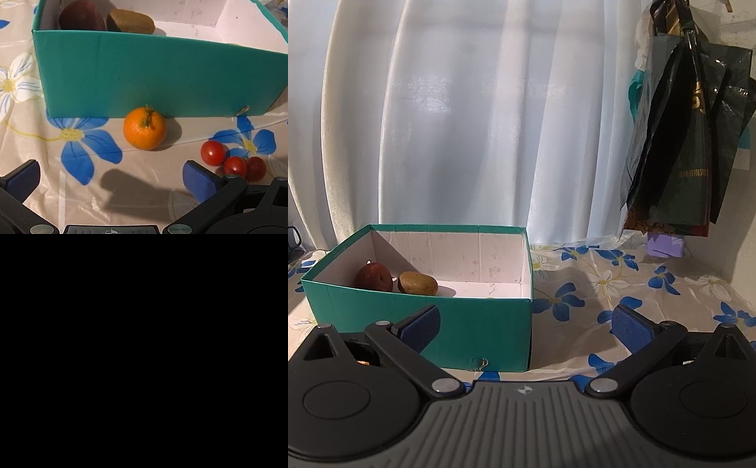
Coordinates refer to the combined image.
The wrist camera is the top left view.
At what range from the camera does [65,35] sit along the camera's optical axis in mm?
151

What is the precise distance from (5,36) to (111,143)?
23.7 cm

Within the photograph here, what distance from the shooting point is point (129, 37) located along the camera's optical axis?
162 mm

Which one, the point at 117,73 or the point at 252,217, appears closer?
the point at 252,217

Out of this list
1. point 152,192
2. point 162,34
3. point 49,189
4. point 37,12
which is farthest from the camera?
point 162,34

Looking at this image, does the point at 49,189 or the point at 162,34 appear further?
the point at 162,34

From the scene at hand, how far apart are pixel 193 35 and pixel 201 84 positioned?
19.1 cm

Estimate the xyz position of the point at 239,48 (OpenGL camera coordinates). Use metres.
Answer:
(0.085, 0.058, -0.185)

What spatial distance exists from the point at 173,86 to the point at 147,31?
13.5cm

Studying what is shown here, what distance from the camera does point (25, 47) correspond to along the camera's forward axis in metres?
0.279

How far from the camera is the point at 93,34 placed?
0.507 feet

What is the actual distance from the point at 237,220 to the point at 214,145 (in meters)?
0.166

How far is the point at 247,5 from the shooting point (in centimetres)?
30.8

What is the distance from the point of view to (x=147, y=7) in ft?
1.162

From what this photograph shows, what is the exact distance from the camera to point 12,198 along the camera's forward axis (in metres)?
0.072

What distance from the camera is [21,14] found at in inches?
12.95

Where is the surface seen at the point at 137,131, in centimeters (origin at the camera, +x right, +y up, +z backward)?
(-0.6, -1.3, -20.9)
